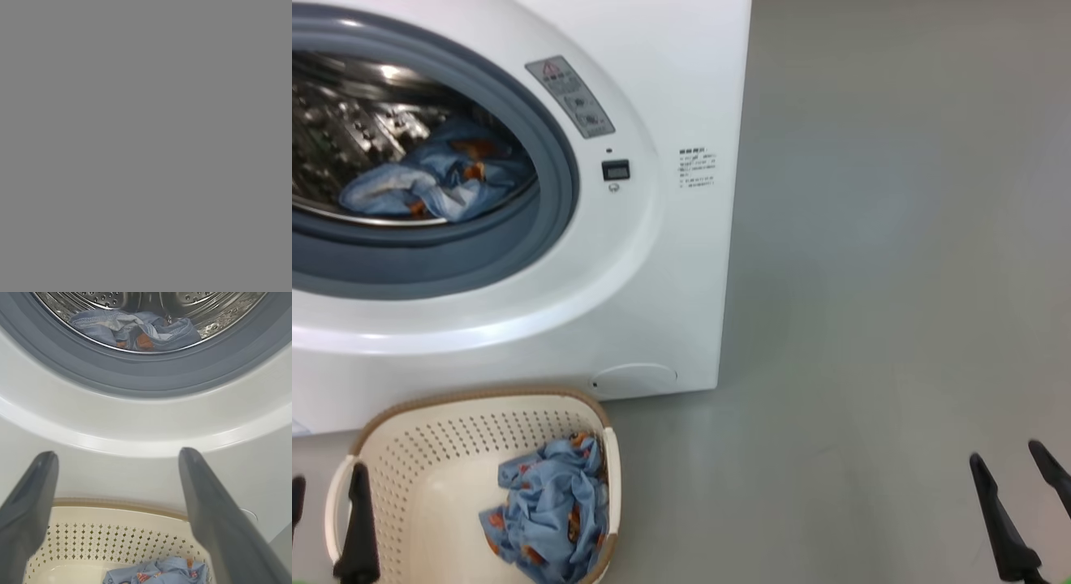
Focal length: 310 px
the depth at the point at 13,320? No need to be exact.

approximately 26 cm

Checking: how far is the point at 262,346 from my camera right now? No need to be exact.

approximately 28 cm

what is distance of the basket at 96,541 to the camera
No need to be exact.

approximately 45 cm

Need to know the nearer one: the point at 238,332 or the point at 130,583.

the point at 238,332

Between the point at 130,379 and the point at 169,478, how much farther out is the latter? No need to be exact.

approximately 8 cm

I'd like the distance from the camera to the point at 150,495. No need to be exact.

approximately 42 cm

